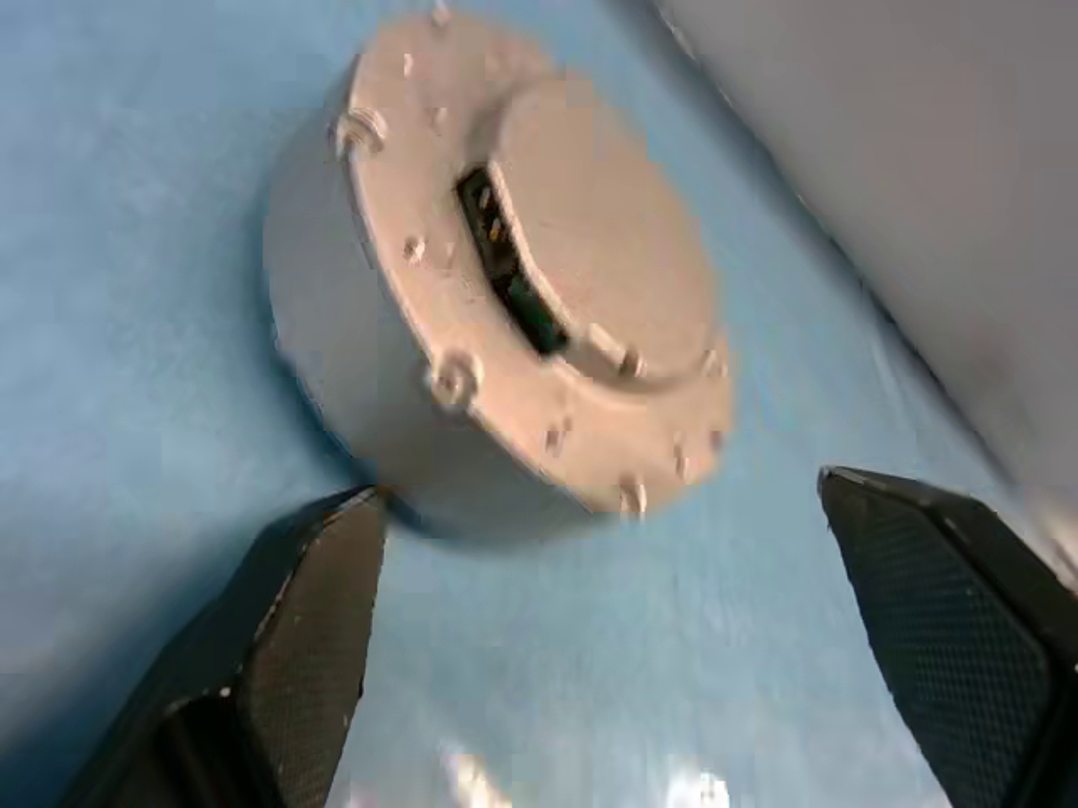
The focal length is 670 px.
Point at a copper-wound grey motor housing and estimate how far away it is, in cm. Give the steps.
Pixel: (507, 340)
Opposite edges: (353, 68), (627, 512)
Span in pixels = √((627 − 353)² + (512 − 68)²) = 522 px
True span ≈ 7.8 cm
Distance from the camera = focal length × true span ÷ span in pixels = 670 × 7.8 ÷ 522 = 10.0 cm
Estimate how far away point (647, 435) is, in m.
0.115
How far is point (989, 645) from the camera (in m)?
0.065
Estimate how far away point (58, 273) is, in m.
0.091
